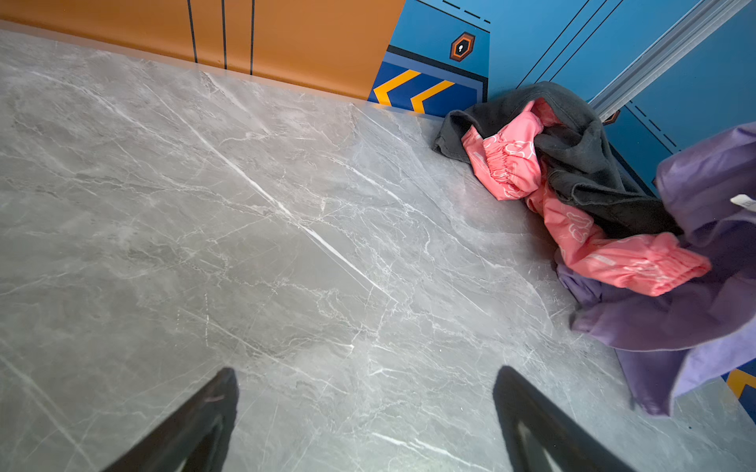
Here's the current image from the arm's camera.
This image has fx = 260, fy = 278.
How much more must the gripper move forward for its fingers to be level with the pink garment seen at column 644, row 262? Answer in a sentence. Looking down the gripper's axis, the fingertips are behind the pink garment seen at column 644, row 262 by 20.1 centimeters.
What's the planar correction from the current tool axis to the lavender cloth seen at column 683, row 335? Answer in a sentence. The sideways and vertical offset from the gripper's axis to the lavender cloth seen at column 683, row 335 is 37.0 centimeters right and 15.2 centimeters down.
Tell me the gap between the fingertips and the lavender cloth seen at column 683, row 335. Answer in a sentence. The gap between the jaw tips and the lavender cloth is about 43.1 centimeters.
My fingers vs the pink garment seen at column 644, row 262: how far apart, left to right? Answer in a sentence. Seen from the wrist camera, the pink garment seen at column 644, row 262 is offset from the fingertips by 33.1 centimeters right.
